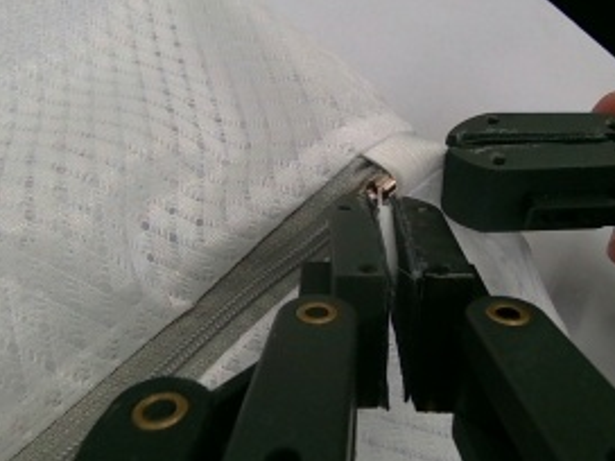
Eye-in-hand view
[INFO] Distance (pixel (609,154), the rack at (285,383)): No rack visible.
[INFO] the small metal zipper slider at (378,193) distance from pixel (607,181): 2.1 inches.
[INFO] the grey zipper at (195,328) distance to camera: 4.4 inches.
